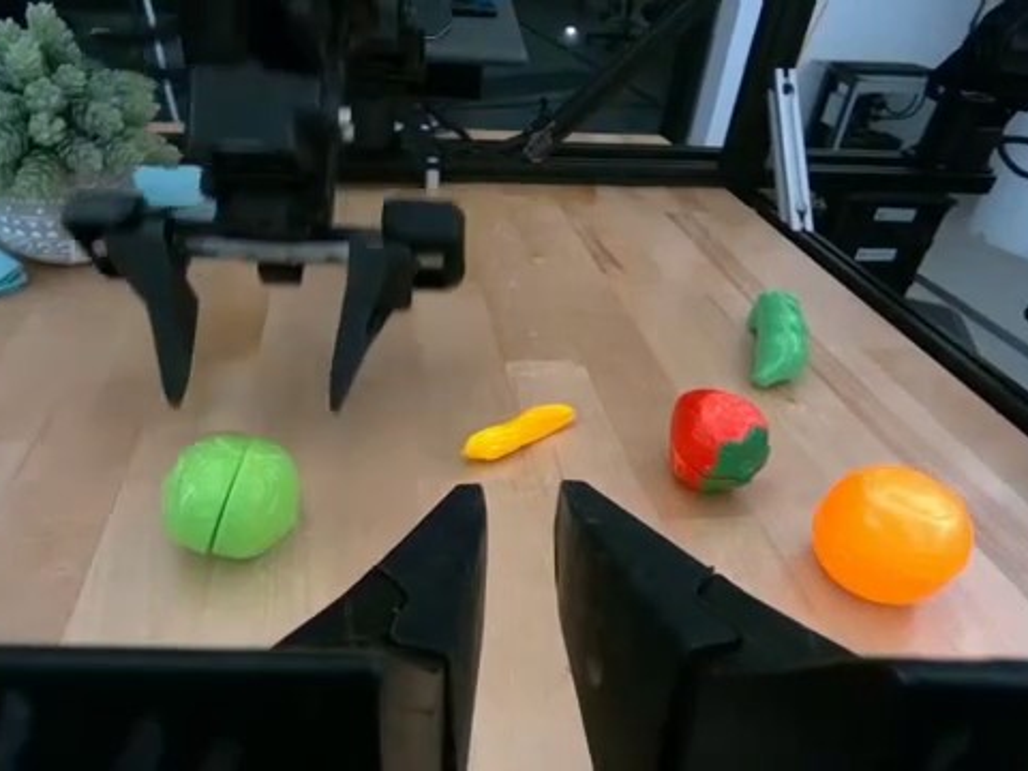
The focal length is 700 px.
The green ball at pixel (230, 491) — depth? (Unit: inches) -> 10.2 in
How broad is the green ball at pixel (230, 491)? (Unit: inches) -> 2.0 in
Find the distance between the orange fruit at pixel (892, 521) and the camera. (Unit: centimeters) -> 25.7 cm
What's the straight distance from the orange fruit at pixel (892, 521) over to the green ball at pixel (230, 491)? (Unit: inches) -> 9.7 in
